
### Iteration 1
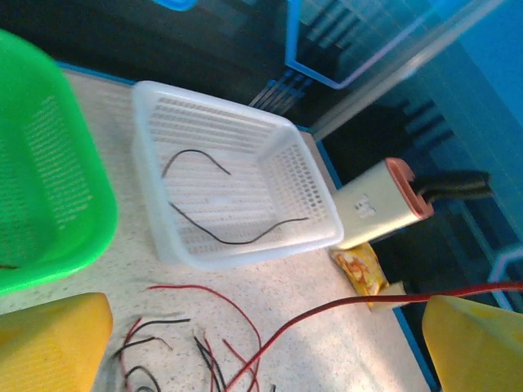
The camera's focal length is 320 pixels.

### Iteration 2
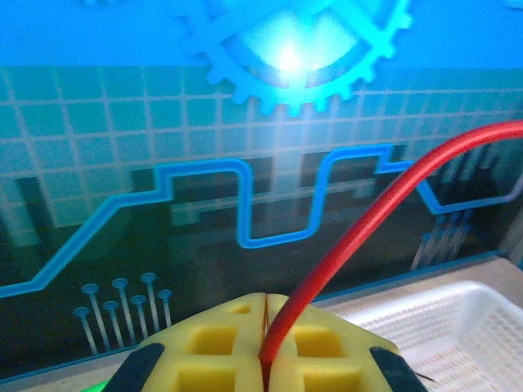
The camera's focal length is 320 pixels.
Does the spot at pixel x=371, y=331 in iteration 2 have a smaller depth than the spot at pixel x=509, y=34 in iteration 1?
Yes.
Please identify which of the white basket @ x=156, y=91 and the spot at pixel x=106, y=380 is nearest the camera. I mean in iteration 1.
spot at pixel x=106, y=380
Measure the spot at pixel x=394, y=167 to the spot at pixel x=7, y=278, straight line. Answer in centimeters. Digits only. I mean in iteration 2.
53.7
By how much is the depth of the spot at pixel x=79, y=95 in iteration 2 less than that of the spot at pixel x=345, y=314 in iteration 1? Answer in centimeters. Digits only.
33.5
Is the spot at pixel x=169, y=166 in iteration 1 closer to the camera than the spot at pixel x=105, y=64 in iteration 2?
No.
